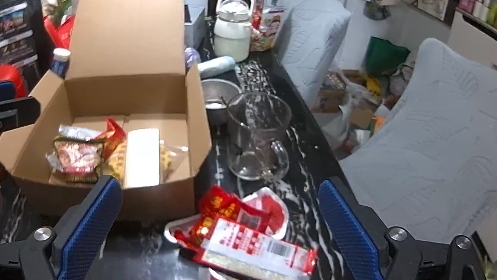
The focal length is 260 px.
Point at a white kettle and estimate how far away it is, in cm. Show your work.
Pixel: (236, 3)
Opposite edges: (215, 23), (251, 27)
Span in pixels = sqrt((251 - 215)^2 + (27 - 23)^2) = 36 px
Physical span: about 9.3 cm
Depth = focal length * physical span / span in pixels = 260 * 9.3 / 36 = 67.2 cm
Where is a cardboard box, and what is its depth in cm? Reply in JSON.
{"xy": [127, 74], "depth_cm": 44.5}
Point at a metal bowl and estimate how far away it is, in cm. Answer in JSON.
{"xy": [217, 91], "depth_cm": 52.0}
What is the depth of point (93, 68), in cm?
43.8
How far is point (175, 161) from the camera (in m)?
0.40
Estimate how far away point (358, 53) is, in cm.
200.7
